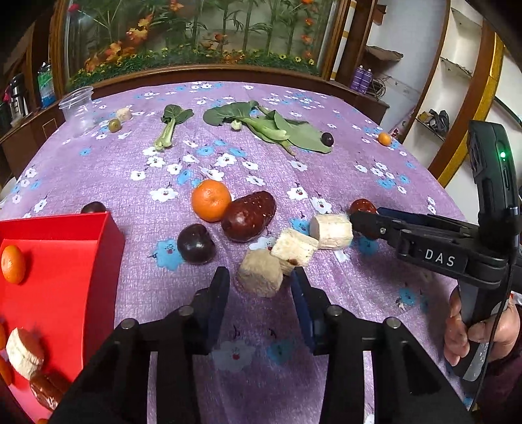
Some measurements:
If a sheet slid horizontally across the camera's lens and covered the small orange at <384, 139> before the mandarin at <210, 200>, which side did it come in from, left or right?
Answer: right
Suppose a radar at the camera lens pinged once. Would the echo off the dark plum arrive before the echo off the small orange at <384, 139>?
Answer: yes
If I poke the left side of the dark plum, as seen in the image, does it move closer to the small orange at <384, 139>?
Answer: yes
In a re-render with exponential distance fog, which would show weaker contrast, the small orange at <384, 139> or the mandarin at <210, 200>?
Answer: the small orange
